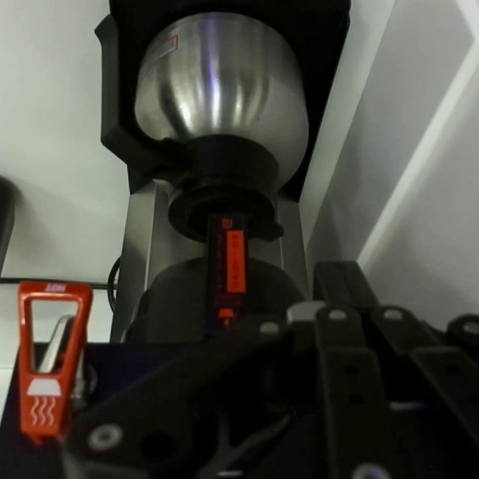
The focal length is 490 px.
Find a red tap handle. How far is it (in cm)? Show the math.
Position in the image: (46, 386)
Edges: (54, 437), (55, 283)
Apparent span = sqrt((55 - 54)**2 + (437 - 283)**2) = 154 px
Actual span ~ 5.8 cm
Distance = focal length * actual span / apparent span = 490 * 5.8 / 154 = 18.5 cm
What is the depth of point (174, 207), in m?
0.403
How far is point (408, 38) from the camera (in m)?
0.432
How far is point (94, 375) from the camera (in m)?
0.235
